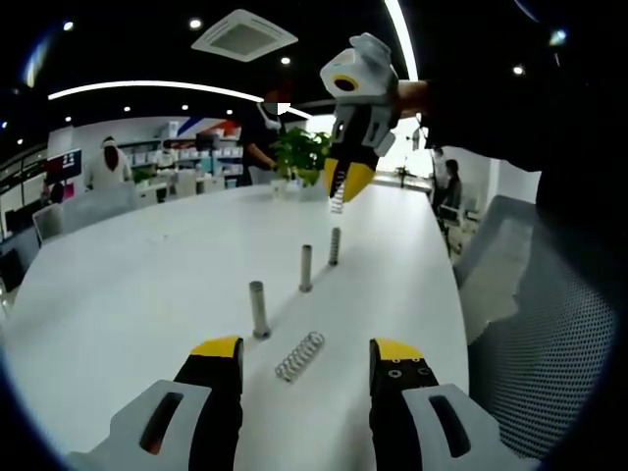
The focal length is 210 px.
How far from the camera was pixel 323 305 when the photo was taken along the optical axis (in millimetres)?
232

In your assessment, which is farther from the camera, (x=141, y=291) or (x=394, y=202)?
(x=394, y=202)

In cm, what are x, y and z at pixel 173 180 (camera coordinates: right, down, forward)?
(-189.2, -83.7, 224.6)

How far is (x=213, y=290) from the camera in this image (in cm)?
24.1

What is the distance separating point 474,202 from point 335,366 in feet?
14.75

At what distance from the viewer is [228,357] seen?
0.08 meters

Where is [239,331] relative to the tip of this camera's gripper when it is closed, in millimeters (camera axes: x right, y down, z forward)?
(-76, 29, 67)

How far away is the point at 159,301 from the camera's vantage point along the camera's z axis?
0.20 metres

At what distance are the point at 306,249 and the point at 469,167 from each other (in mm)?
4633

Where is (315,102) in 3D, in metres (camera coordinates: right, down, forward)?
(0.038, -3.161, 3.945)

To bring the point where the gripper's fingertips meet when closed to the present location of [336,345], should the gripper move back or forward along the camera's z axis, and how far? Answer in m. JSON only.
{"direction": "forward", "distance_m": 0.058}

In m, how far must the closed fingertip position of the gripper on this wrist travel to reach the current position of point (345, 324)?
0.10

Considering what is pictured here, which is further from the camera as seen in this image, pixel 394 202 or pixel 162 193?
pixel 162 193

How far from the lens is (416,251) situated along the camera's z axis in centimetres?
39.7

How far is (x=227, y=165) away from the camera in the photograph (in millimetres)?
4376

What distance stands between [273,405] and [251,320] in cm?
10.1

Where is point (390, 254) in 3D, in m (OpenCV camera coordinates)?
(0.145, 0.024, 0.377)

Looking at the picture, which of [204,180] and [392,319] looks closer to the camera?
[392,319]

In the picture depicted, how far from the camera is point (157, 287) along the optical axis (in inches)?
9.00

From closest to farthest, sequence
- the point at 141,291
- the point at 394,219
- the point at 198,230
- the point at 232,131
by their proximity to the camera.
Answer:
the point at 141,291 < the point at 198,230 < the point at 394,219 < the point at 232,131

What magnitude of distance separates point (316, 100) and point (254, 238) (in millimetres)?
4859

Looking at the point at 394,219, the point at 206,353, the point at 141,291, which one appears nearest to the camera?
the point at 206,353

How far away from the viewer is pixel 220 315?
7.87 inches

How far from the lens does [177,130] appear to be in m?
3.23

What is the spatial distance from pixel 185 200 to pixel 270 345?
3.302 ft

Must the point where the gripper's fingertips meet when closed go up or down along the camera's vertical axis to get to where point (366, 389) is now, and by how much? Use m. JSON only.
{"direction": "down", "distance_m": 0.055}

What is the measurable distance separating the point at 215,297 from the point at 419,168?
3.91 metres
